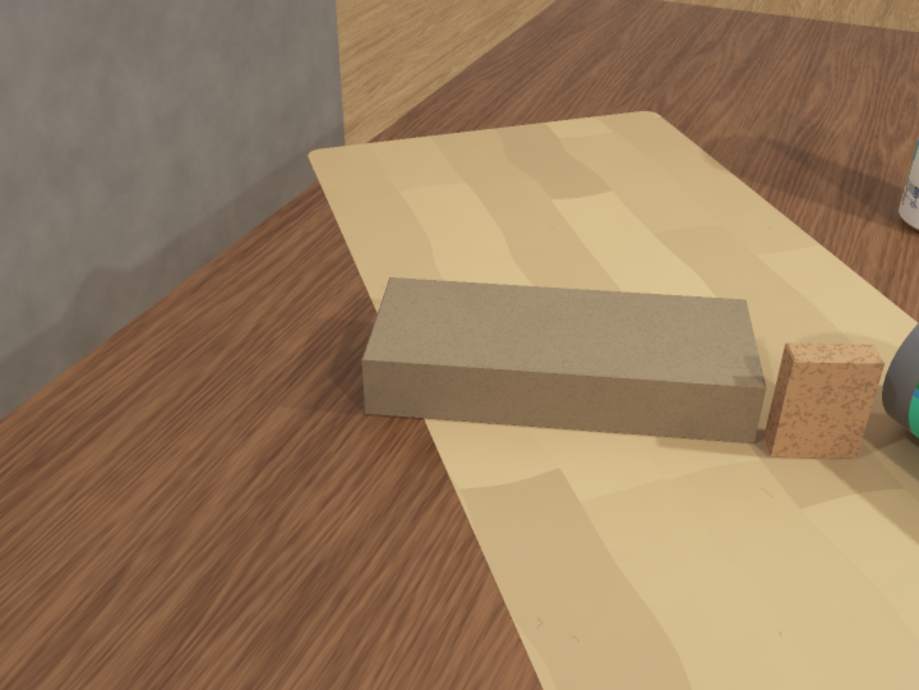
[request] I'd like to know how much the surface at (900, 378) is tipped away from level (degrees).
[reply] 84°
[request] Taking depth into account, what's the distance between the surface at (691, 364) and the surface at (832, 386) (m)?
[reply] 0.058 meters
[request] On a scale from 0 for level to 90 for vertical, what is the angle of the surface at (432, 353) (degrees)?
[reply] 0°
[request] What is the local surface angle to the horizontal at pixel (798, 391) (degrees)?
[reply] 90°
